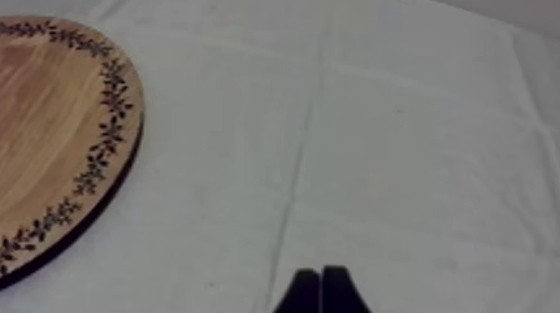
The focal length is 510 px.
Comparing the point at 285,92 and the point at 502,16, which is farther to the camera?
the point at 502,16

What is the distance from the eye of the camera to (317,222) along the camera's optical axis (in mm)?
332

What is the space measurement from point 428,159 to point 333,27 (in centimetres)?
19.1

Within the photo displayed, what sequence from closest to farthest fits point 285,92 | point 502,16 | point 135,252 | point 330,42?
1. point 135,252
2. point 285,92
3. point 330,42
4. point 502,16

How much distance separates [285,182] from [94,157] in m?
0.135

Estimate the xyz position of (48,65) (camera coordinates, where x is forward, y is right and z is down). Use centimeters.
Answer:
(40.2, -20.2, -7.9)

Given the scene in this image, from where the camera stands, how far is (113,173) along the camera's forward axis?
32.4 centimetres

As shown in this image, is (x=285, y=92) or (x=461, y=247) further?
(x=285, y=92)

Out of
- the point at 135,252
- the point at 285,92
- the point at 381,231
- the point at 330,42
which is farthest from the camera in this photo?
the point at 330,42

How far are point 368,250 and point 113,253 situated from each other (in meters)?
0.162

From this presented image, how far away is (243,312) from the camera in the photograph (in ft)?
0.906

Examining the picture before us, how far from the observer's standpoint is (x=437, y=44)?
52.2 centimetres

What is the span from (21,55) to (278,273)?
1.004ft

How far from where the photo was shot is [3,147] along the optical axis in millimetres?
335

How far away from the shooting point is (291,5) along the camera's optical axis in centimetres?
53.1

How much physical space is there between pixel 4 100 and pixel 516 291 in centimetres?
41.6

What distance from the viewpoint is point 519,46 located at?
21.94 inches

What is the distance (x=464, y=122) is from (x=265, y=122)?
18.1cm

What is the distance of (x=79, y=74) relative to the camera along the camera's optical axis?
1.302 feet

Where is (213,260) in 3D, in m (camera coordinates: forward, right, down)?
(0.299, -0.040, 0.062)

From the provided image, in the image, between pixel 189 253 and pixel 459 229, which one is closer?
pixel 189 253

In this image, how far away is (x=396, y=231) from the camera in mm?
336

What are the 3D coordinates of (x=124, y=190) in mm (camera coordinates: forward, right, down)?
(328, -105, 22)
